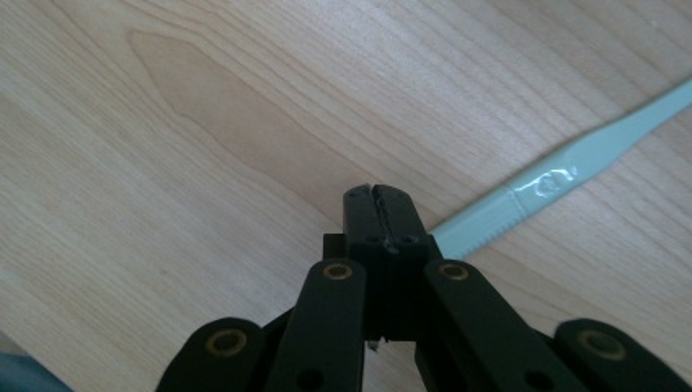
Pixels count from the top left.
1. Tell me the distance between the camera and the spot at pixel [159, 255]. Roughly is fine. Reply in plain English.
The depth is 13 centimeters.
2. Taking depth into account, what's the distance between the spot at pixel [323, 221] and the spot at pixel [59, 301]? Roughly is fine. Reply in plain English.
11 centimeters
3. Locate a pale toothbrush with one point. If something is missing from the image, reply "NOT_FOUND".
[562, 175]
